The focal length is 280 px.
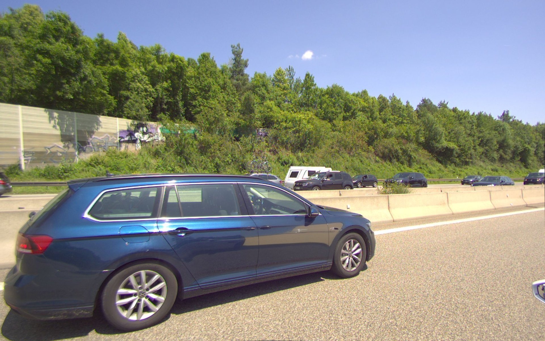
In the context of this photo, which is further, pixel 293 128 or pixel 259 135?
pixel 293 128

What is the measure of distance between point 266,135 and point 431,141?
3874cm

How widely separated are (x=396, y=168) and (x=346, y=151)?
9.50m

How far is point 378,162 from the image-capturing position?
49.2m

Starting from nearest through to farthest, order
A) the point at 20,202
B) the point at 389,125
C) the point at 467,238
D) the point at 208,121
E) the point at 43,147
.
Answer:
the point at 20,202, the point at 467,238, the point at 43,147, the point at 208,121, the point at 389,125

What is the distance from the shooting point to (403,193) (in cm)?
942

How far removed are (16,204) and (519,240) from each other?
8.73m

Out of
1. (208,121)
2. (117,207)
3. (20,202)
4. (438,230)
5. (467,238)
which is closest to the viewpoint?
(20,202)

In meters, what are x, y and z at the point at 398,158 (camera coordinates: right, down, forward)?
(23.64, -2.61, 53.22)

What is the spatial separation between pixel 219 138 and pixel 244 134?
6.02m

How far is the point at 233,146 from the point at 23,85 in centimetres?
2053

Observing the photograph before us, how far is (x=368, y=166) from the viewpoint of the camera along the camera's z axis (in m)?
47.5

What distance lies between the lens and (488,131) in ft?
258

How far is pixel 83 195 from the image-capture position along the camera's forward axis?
2.60 m

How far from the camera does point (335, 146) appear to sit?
43.1 metres

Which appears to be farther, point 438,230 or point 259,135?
point 259,135

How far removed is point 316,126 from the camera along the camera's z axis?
41.8 metres

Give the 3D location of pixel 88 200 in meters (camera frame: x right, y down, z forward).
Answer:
(-1.69, 0.25, 2.54)

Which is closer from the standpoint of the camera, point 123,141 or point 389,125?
point 123,141

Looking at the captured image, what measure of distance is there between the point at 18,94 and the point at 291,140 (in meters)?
31.8

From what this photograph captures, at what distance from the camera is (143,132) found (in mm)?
31837

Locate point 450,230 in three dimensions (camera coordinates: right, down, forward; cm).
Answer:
(466, 146, 738)

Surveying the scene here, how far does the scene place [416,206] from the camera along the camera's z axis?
31.8ft
